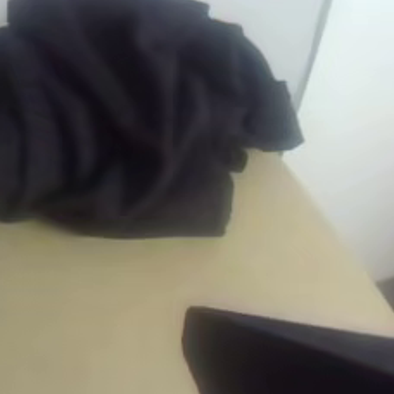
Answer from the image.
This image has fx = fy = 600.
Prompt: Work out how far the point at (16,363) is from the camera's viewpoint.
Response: Around 26.1 cm.

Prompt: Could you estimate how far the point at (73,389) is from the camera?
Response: 25.9 cm from the camera.

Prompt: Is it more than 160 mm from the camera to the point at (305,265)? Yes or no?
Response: Yes

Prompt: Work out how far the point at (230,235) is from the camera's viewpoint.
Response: Somewhere near 36.1 cm.

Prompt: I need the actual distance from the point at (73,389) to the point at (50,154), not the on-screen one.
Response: It comes to 12.6 cm.

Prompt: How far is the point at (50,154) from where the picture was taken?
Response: 31.2 cm, roughly.

